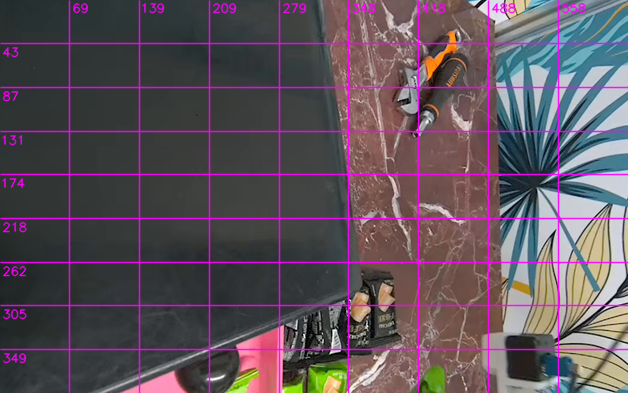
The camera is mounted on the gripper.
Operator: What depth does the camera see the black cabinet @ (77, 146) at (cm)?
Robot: Around 13.8 cm
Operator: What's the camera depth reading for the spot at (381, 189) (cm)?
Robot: Around 52.0 cm
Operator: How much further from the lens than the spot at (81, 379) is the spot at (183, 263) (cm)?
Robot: Around 2.7 cm
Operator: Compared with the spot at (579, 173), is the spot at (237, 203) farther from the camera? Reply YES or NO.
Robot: NO
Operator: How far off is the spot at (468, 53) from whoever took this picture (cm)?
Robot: Around 70.1 cm
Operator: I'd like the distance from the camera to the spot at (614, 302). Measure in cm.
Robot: Around 62.5 cm
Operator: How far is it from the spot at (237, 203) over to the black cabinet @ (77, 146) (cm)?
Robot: Around 6.1 cm
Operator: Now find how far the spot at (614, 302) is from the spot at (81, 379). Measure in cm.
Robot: Around 76.5 cm
